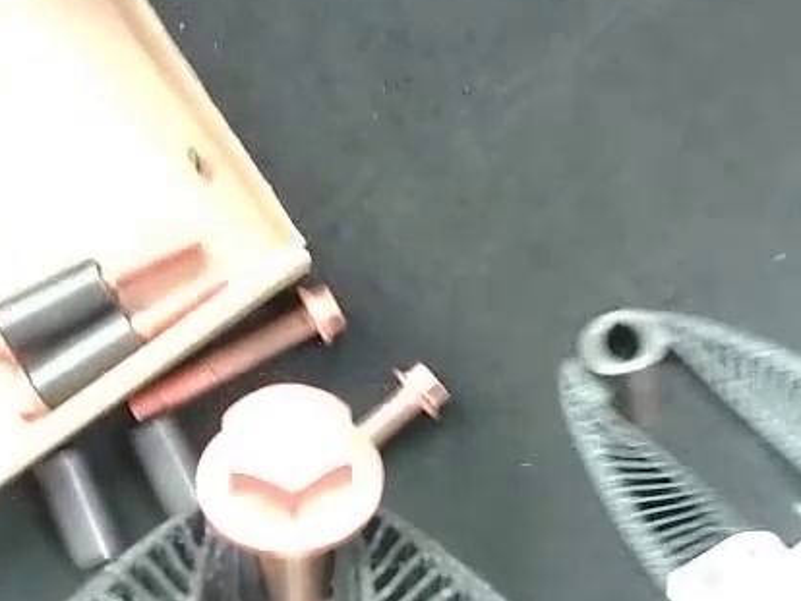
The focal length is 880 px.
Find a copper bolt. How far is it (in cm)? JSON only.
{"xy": [320, 317], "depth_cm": 27.6}
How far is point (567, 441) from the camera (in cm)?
29.1
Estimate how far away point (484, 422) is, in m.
0.290
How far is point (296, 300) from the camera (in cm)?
28.3
